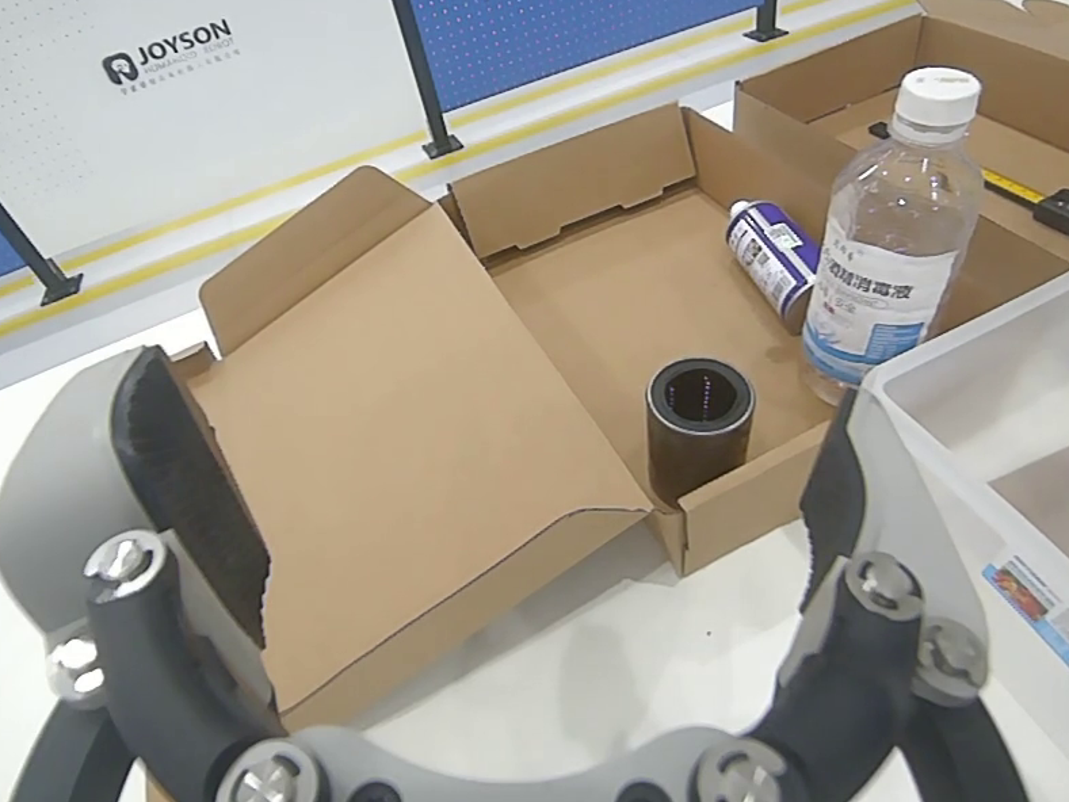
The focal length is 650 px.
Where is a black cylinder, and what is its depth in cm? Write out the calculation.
Location: (699, 400)
Endpoints: (648, 430), (749, 430)
Size in the image = 749 - 648 = 101 px
Real size ≈ 4.6 cm
Depth = focal length * real size / size in the image = 650 * 4.6 / 101 = 29.6 cm
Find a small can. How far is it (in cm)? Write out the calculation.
Location: (766, 240)
Endpoints: (751, 277), (806, 236)
Size in the image = sqrt((806 - 751)^2 + (277 - 236)^2) = 69 px
Real size ≈ 4.3 cm
Depth = focal length * real size / size in the image = 650 * 4.3 / 69 = 40.5 cm
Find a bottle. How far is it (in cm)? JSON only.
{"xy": [904, 210], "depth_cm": 28.1}
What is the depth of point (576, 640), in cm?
31.3
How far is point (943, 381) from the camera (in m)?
0.294
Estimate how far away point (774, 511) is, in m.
0.313
